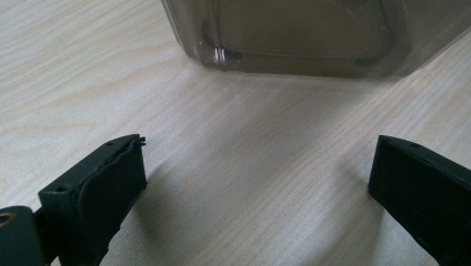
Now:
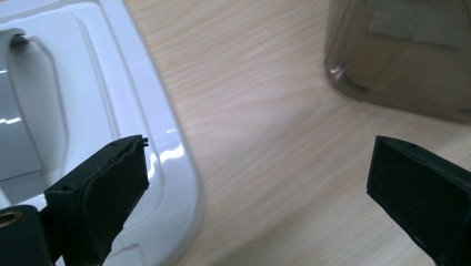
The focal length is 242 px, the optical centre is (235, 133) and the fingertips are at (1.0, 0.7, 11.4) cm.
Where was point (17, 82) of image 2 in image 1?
out of view
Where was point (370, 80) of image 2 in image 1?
[242, 42]
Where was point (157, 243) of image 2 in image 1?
out of view
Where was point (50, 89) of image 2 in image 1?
out of view
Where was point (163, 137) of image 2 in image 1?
out of view
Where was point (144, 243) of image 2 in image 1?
out of view
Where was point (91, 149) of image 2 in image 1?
out of view
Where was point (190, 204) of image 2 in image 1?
out of view
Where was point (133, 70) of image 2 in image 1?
out of view
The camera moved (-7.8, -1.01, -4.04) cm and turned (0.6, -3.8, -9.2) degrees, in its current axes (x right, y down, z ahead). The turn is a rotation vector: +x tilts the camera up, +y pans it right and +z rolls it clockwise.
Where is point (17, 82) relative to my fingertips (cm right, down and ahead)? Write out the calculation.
Match in image 1: out of view, so can't triangulate
Depth by eye ≈ 16.2 cm
Right of the camera ≈ -14.8 cm
Down from the camera ≈ -3.5 cm
Offset = (right, down, depth) - fingertips = (-14.8, -3.5, 16.2) - (1.0, 0.7, 11.4) = (-15.8, -4.2, 4.8) cm
Is that point where the fingertips would close? no
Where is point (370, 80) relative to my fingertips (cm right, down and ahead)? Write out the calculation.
Match in image 1: (242, 42)
Lens distortion: small
With the camera's turn undone = (242, 42) rotated by (-0.6, 3.8, 9.2) degrees = (272, 48)
Parallax in x = 272 - 370 = -98 px
Pixels from centre = 272 - 235 = 37 px
Depth = (focal length × move right - pixels from centre × move ahead) / parallax = (242 × (-7.8) - 37 × (-4.04)) / (-98) = (-1887.6 - (-149.48)) / (-98) = -1738.12 / (-98) = 17.7 cm
Right of the camera = (x - centre x) × depth / focal length = (370 - 235) × 17.7 / 242 = 9.9 cm
Down from the camera = (y - centre y) × depth / focal length = (80 - 133) × 17.7 / 242 = -3.9 cm
Offset = (right, down, depth) - fingertips = (9.9, -3.9, 17.7) - (1.0, 0.7, 11.4) = (8.9, -4.6, 6.3) cm
Is that point where the fingertips would close? no
